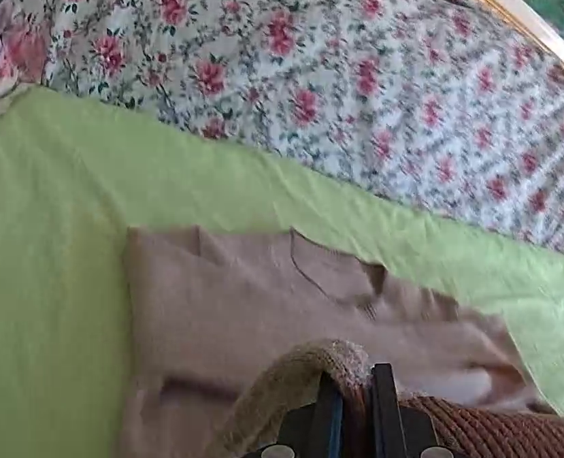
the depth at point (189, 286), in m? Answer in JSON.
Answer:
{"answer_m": 0.368}
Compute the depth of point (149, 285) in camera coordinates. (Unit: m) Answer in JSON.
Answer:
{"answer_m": 0.351}
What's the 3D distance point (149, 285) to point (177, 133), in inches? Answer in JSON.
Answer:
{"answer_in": 10.3}
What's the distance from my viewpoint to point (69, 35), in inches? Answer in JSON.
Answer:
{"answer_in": 18.4}
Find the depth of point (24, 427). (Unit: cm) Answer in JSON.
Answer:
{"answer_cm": 20.5}
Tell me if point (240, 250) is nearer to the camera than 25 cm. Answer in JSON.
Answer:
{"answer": false}
